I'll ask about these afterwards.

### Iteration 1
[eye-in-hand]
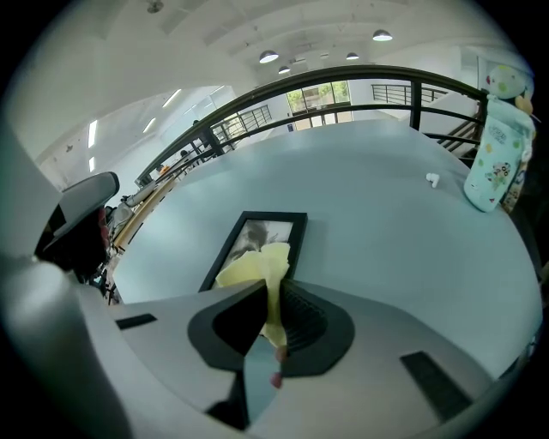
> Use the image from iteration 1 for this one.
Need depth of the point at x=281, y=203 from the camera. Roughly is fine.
227 mm
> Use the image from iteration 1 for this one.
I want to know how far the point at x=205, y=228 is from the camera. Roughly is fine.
255 mm

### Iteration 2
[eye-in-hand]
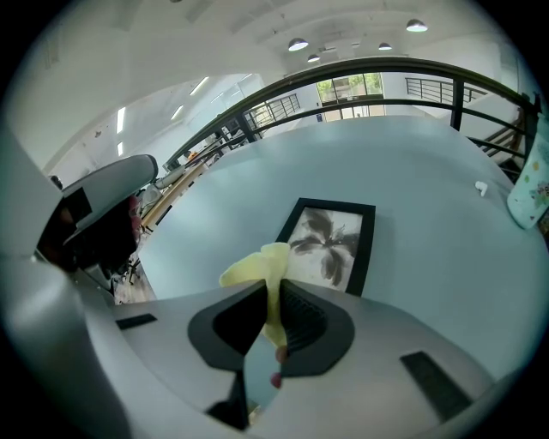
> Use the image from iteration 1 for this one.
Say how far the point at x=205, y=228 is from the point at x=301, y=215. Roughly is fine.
202 mm
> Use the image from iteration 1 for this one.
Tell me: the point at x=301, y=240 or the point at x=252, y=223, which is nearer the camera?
the point at x=301, y=240
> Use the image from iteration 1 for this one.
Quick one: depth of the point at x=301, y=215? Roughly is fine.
181 mm
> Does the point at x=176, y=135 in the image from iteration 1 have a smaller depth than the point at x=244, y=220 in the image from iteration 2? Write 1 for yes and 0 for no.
0
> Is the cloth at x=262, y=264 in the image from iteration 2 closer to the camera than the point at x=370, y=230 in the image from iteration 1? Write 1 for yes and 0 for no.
1
